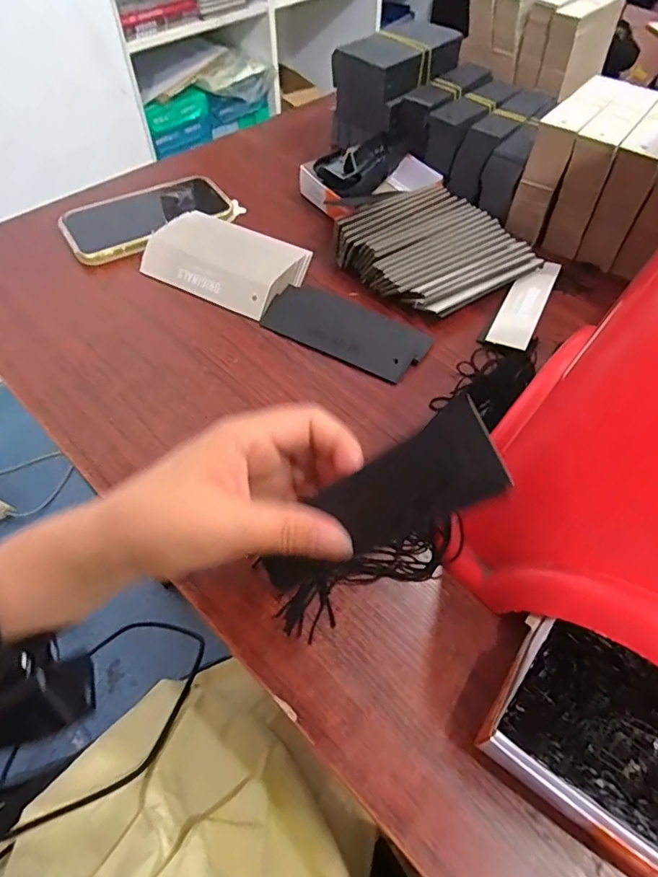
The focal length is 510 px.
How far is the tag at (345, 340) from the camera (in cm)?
41.6
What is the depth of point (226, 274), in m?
0.44
